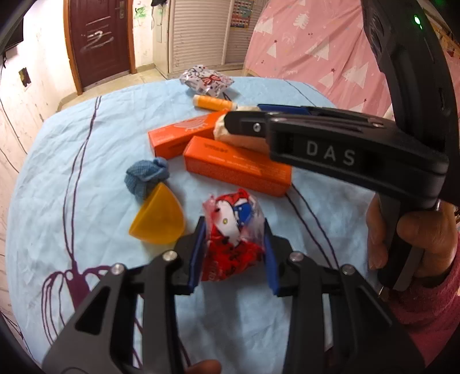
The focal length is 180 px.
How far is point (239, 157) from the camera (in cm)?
14.3
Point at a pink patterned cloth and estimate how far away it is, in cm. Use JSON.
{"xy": [315, 43], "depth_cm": 98.1}
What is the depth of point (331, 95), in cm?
109.8
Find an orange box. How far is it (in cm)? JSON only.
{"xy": [213, 158], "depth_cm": 13.9}
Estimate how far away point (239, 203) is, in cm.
10.7
